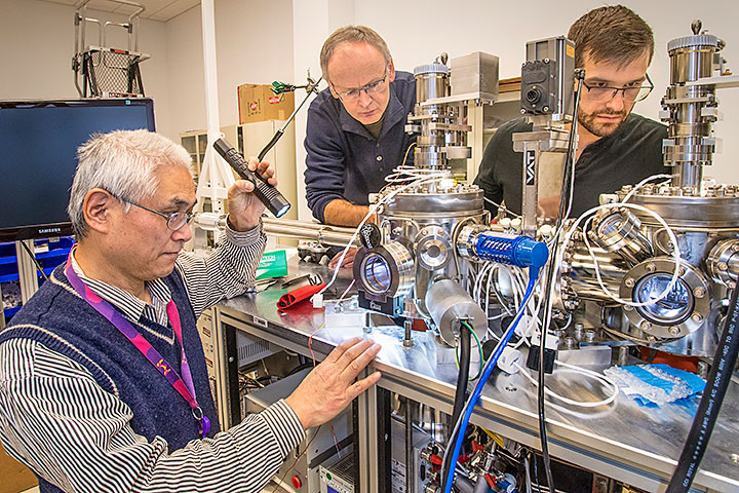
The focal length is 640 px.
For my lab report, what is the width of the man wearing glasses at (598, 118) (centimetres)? 39.6 cm
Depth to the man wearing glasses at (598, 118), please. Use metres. 1.544 m
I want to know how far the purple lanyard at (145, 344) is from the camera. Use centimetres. 116.0 cm
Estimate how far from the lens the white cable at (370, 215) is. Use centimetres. 124.9 cm
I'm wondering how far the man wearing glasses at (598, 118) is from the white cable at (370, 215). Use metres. 0.674 m
